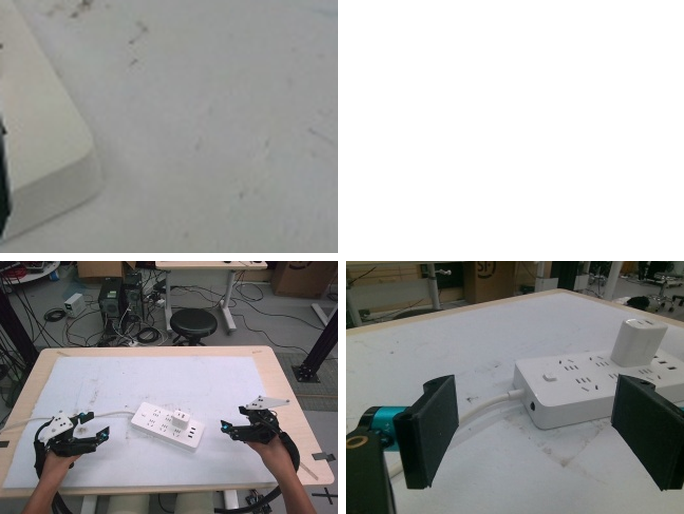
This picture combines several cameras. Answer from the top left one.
Query: What's the depth of the surface at (x=243, y=246) in this frame? In centimeters, please.
Result: 20.7
Query: So how far away from us is the strip at (x=37, y=158) in this picture? In centimeters, please.
Result: 19.3
Query: The strip at (x=37, y=158) from the surface at (x=264, y=153), distance? In centimeters, please.
Result: 9.2
Query: Camera-wise, the surface at (x=60, y=205) or the surface at (x=222, y=101), which is closer?
Result: surface at (x=60, y=205)
Query: Camera-wise, the surface at (x=40, y=3) or the surface at (x=264, y=153), which is closer?
Result: surface at (x=264, y=153)
Query: From this vantage point, how far off is the surface at (x=158, y=161)? In centimeters, please.
Result: 22.8
